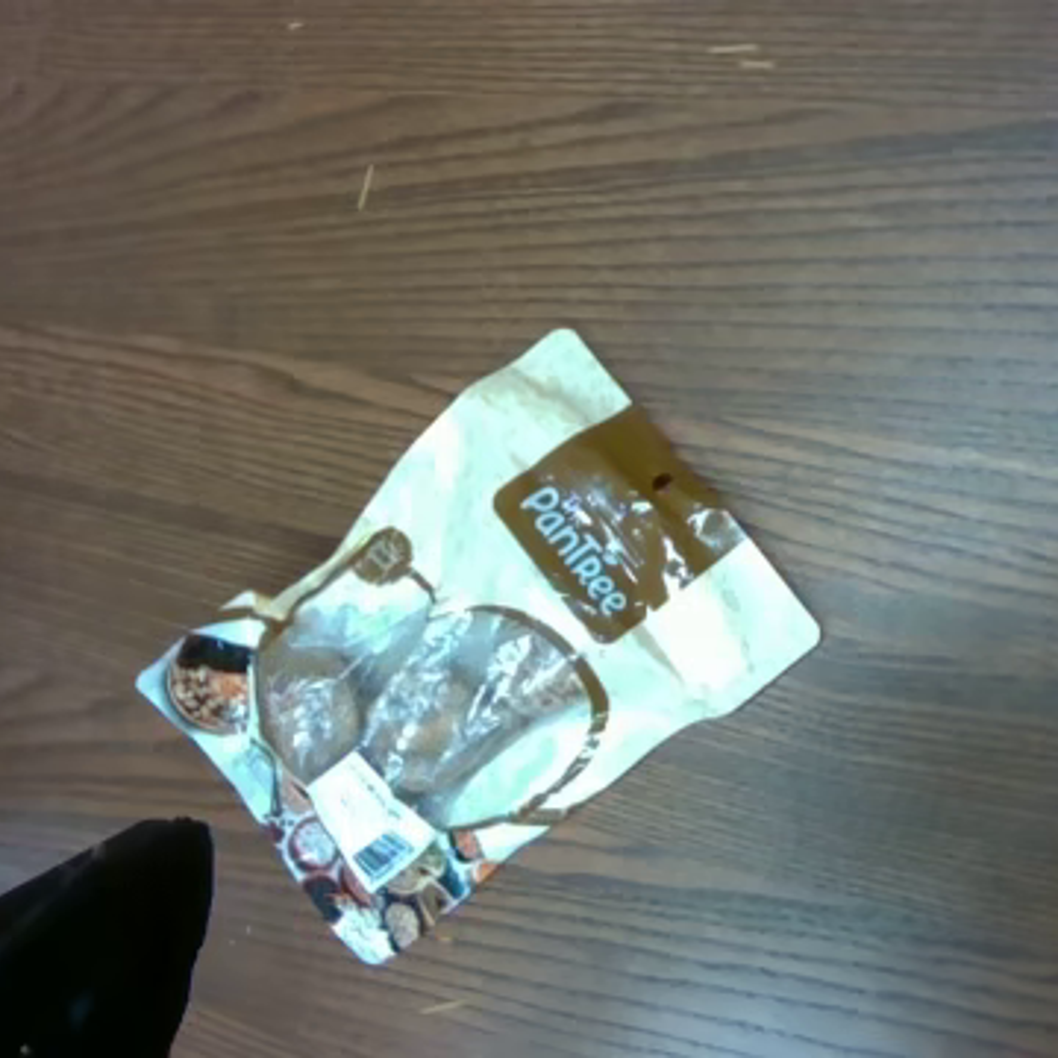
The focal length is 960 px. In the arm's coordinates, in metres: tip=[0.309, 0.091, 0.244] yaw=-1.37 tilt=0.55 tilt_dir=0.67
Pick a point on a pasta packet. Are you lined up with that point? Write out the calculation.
Pasta packet: pixel (542, 615)
Going straight down, the gripper lands at: (856, 664)
Offset right in the image ≈ -0.110 m
Offset up in the image ≈ 0.017 m
Image right, in the arm's axes = (cos(yaw), sin(yaw)) = (cos(-1.37), sin(-1.37)) = (0.199, -0.980)
Image up, in the arm's axes = (-sin(yaw), cos(yaw)) = (0.980, 0.199)
Move = offset right × image right + offset up × image up = -0.110 × (0.199, -0.980) + 0.017 × (0.980, 0.199) = (-0.005, 0.111) m
Target = tip + move = (0.309, 0.091) + (-0.005, 0.111) = (0.304, 0.202) m
Length of the move = √((-0.005)² + 0.111²) = 0.111 m
Lined up (within 0.02 m)? 0.111 ≥ 0.02, so no
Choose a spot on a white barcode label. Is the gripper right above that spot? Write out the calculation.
White barcode label: pixel (380, 833)
Going straight down, the gripper lands at: (856, 664)
Offset right in the image ≈ -0.179 m
Offset up in the image ≈ -0.069 m
Image right, in the arm's axes = (cos(yaw), sin(yaw)) = (cos(-1.37), sin(-1.37)) = (0.199, -0.980)
Image up, in the arm's axes = (-sin(yaw), cos(yaw)) = (0.980, 0.199)
Move = offset right × image right + offset up × image up = -0.179 × (0.199, -0.980) + (-0.069) × (0.980, 0.199) = (-0.103, 0.162) m
Target = tip + move = (0.309, 0.091) + (-0.103, 0.162) = (0.206, 0.253) m
Length of the move = √((-0.103)² + 0.162²) = 0.192 m
Lined up (within 0.02 m)? 0.192 ≥ 0.02, so no
